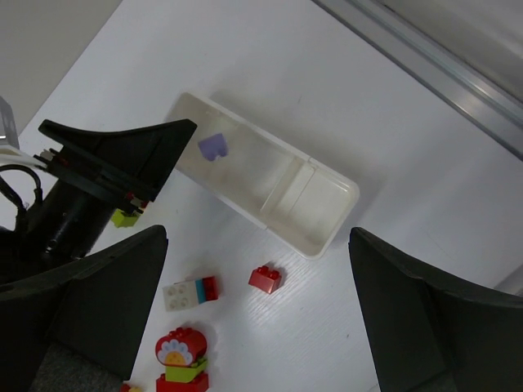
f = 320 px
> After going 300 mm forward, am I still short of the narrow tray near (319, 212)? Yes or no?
no
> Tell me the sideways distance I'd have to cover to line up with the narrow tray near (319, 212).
right: 69 mm
